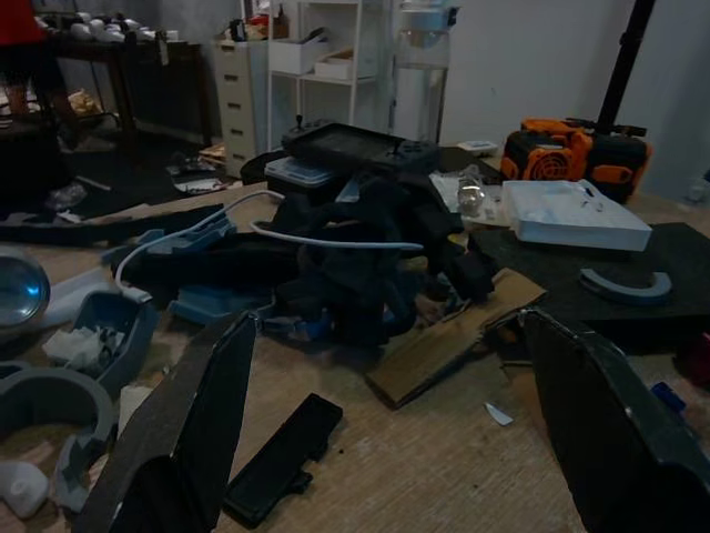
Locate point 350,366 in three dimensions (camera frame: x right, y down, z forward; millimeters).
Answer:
(-9, 74, 331)

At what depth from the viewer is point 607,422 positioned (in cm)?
7.5

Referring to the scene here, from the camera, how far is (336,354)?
1.119 ft

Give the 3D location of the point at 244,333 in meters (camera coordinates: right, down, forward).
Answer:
(-0.025, 0.014, 0.095)

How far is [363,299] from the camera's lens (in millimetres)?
301

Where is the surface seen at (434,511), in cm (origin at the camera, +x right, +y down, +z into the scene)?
(3.8, 12.9, 23.6)

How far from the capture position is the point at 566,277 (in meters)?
0.375

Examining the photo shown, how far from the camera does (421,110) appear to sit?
0.637m

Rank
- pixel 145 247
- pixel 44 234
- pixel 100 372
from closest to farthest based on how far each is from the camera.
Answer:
1. pixel 100 372
2. pixel 145 247
3. pixel 44 234

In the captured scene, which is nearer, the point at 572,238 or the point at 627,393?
the point at 627,393

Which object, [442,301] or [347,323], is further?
[442,301]

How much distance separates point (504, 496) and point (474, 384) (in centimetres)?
8.7

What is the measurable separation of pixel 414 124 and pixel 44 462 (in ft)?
1.863

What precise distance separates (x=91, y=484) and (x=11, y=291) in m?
0.153

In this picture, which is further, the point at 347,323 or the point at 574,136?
the point at 574,136

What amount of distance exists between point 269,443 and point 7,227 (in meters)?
0.414

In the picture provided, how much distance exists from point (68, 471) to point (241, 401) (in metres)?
0.198

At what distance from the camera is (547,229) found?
1.336 feet

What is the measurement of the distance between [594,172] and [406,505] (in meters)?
0.565

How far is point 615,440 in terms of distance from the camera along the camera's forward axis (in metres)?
0.072

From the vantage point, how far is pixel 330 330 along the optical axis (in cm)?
34.8

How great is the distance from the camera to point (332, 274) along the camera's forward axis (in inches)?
11.75

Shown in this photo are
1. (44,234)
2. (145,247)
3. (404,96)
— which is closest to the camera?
(145,247)
